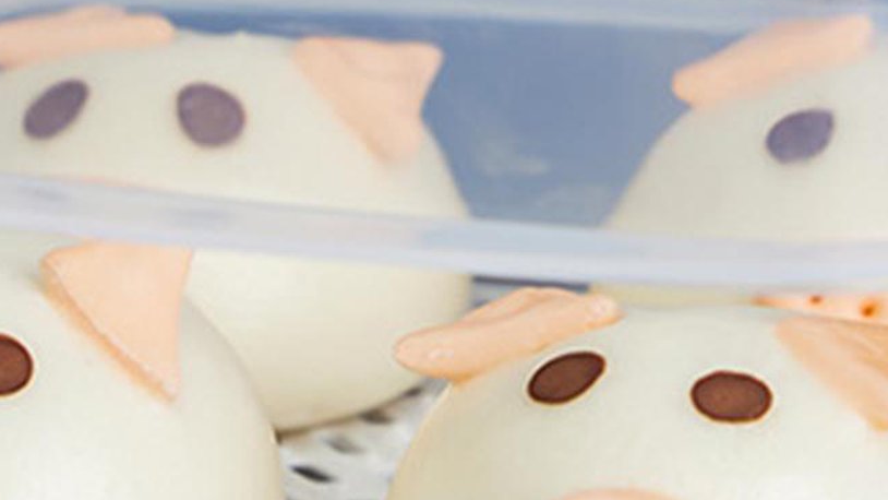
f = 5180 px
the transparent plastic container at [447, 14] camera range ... 21.5 in
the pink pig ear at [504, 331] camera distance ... 21.6 in
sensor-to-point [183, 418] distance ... 21.6 in
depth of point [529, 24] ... 21.3 in
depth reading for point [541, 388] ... 21.3 in
